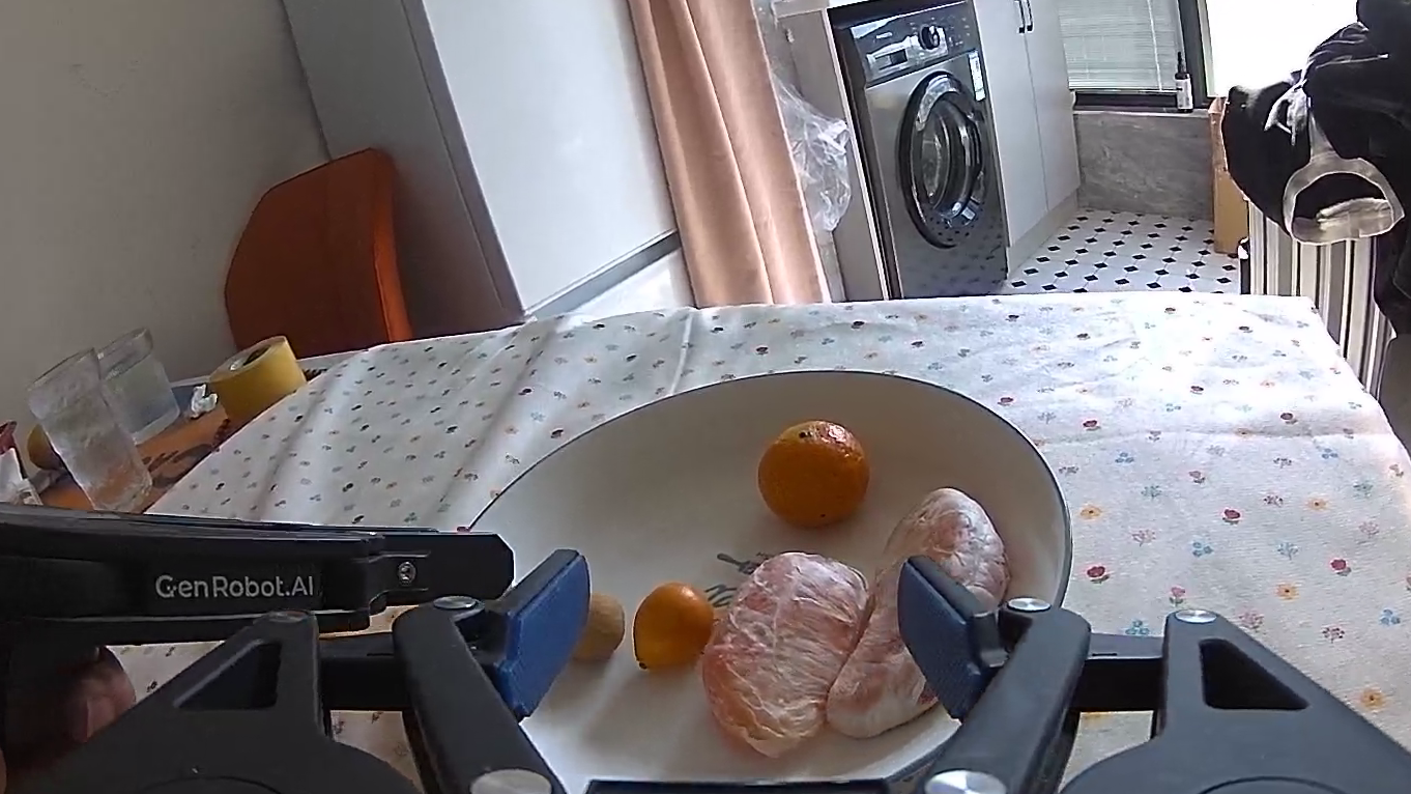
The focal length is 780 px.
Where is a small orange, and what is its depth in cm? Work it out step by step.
Location: (811, 472)
Edges: (758, 488), (867, 460)
Apparent span = sqrt((867 - 758)^2 + (488 - 460)^2) = 113 px
Actual span ≈ 4.1 cm
Distance = focal length * actual span / apparent span = 780 * 4.1 / 113 = 28.3 cm
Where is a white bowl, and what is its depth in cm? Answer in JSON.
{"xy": [651, 494], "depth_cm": 30.4}
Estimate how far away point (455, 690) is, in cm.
7.1
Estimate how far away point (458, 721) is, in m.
0.065
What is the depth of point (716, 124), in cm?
119.2
